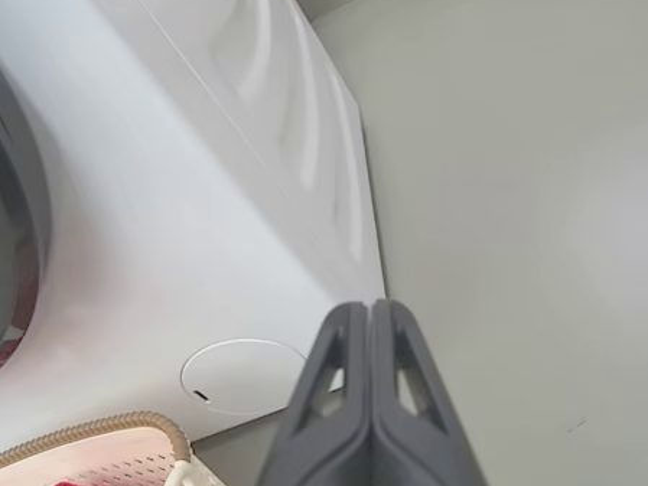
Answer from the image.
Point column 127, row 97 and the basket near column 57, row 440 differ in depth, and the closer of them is point column 127, row 97.
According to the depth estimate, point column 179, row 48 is 477 mm from the camera.
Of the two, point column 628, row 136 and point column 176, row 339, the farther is point column 628, row 136.
